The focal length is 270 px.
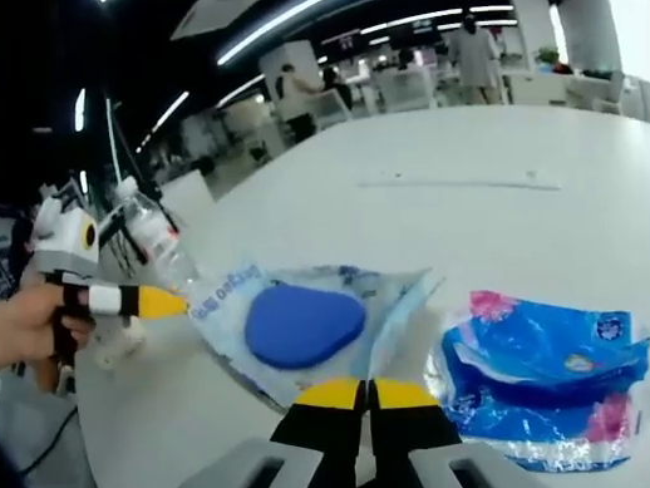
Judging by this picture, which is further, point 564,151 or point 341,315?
point 564,151

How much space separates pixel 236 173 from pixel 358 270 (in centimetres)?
443.7

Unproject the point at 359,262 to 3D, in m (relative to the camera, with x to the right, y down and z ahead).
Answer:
(0.033, 0.018, 0.253)

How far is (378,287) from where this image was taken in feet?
0.66

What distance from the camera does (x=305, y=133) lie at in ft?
10.06

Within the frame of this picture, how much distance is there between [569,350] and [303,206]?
385 millimetres

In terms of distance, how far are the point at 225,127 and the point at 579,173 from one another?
205.59 inches

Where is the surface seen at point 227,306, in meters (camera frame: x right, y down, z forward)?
(-0.096, 0.060, 0.242)

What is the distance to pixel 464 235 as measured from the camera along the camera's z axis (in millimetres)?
226

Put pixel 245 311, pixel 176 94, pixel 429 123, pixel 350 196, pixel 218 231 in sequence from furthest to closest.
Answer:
pixel 176 94
pixel 429 123
pixel 218 231
pixel 350 196
pixel 245 311

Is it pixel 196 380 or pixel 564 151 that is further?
pixel 564 151

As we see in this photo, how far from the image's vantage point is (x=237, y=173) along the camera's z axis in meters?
4.20

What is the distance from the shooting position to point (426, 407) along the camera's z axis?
7.1cm

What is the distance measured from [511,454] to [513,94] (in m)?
3.07

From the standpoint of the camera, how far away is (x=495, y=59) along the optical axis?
1613mm

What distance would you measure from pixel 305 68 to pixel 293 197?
4645 millimetres

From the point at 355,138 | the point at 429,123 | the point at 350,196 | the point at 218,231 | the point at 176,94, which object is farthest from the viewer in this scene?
the point at 176,94

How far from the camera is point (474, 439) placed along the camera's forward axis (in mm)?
91

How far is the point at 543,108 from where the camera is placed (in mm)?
502

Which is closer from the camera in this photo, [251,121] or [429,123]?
[429,123]

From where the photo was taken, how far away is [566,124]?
1.199 ft

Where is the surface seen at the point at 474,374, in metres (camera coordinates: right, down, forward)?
(0.073, 0.066, 0.106)

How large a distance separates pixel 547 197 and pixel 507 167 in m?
0.10
